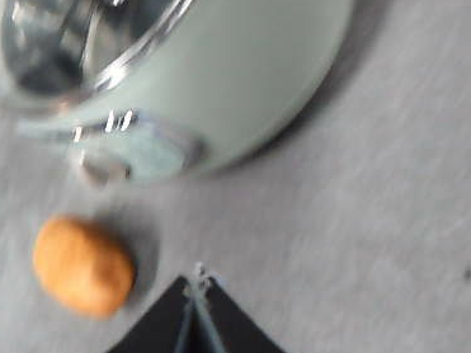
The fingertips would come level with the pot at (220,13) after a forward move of 17.3 cm.
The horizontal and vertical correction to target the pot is 1.0 cm right and 4.6 cm up.
